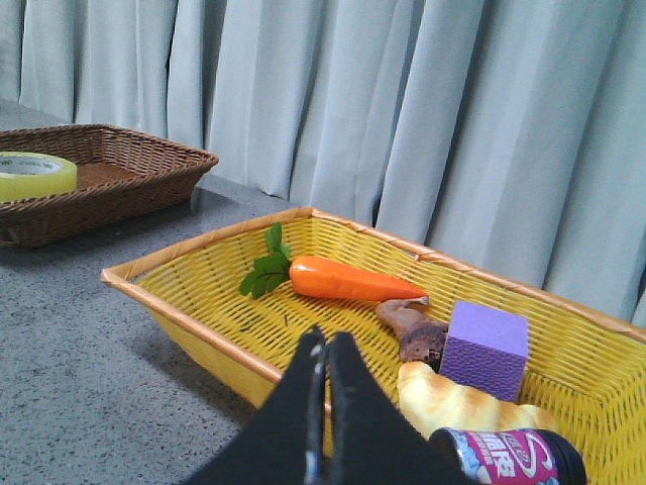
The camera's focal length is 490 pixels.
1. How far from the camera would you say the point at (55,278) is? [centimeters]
47.2
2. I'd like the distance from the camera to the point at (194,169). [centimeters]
65.7
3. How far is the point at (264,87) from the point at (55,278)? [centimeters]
42.3
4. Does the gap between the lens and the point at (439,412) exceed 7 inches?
Yes
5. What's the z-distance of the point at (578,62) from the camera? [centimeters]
55.7
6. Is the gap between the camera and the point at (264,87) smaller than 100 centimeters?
Yes
